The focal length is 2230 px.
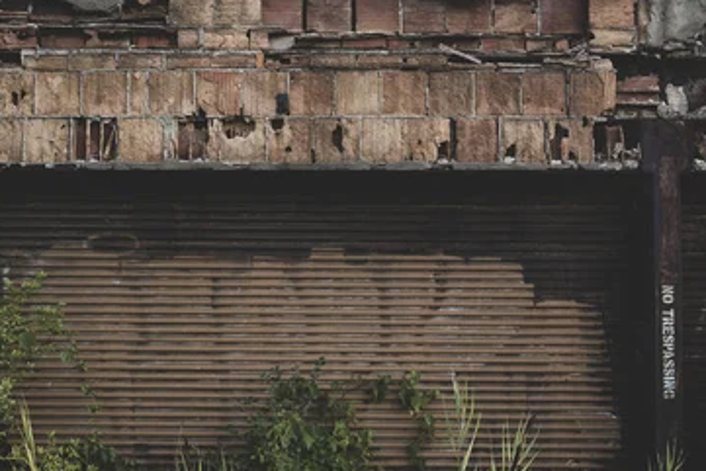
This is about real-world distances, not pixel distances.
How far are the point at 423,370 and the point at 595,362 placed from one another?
0.94 meters

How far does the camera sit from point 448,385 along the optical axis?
39.7ft

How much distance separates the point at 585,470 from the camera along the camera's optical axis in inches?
475

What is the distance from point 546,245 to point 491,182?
45 cm

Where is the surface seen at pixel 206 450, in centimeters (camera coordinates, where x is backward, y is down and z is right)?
(-1204, 116, -79)

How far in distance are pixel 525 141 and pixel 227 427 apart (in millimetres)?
2212

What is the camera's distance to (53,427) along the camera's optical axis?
39.7 feet

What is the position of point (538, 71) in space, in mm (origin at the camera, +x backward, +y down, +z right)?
(-12034, -886, 1002)

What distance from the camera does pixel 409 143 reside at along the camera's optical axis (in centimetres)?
1190

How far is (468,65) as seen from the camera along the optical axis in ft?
39.5

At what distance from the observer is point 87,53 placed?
1200 cm

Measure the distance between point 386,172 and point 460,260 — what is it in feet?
2.13

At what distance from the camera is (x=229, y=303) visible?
39.8ft

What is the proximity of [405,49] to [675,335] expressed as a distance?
2119 mm

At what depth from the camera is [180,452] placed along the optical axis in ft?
39.4

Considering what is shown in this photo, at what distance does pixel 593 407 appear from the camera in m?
12.1

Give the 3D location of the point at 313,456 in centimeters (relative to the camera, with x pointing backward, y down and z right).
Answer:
(-1121, 111, -20)

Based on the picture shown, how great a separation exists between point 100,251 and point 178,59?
112 centimetres
